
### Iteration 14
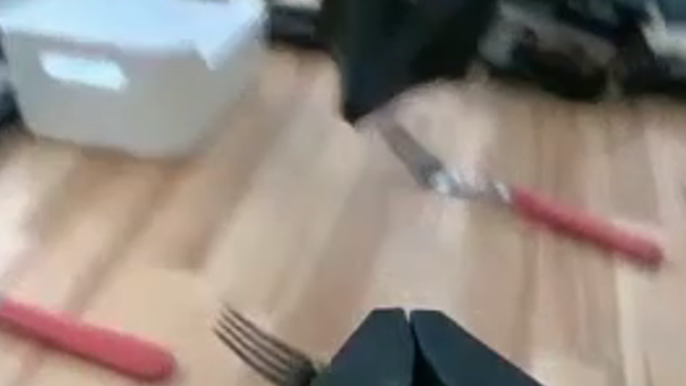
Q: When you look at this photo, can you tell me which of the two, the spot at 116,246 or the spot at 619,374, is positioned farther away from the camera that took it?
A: The spot at 116,246.
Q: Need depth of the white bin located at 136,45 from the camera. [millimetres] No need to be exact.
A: About 512 mm.
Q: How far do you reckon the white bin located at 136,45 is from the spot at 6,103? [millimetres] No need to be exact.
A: About 132 mm.
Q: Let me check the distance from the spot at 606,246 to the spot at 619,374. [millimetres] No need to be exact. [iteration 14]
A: About 109 mm.
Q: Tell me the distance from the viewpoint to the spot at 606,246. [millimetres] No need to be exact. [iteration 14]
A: About 495 mm.

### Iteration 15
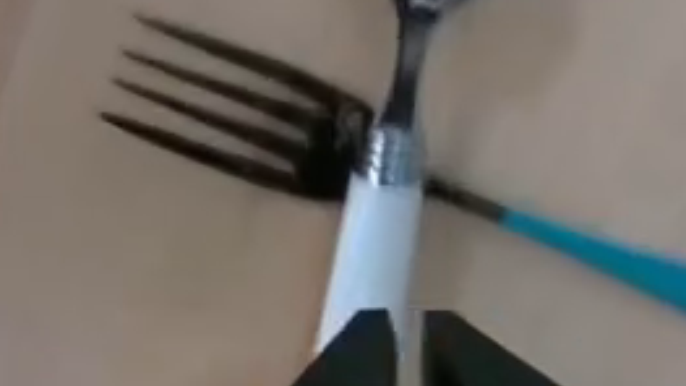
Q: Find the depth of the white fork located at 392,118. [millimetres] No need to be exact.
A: About 155 mm.
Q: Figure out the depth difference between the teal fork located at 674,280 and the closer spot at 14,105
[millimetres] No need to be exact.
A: About 34 mm.
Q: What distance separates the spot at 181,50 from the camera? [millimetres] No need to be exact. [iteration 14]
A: About 519 mm.
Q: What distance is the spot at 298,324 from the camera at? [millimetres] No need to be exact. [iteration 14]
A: About 421 mm.
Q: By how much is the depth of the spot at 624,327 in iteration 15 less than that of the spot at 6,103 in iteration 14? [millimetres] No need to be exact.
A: 406 mm.
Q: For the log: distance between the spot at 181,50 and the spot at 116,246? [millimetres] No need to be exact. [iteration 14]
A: About 129 mm.
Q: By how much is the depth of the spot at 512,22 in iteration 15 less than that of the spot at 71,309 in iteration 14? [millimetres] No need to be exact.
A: 260 mm.
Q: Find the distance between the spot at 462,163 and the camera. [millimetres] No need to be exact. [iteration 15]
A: About 163 mm.
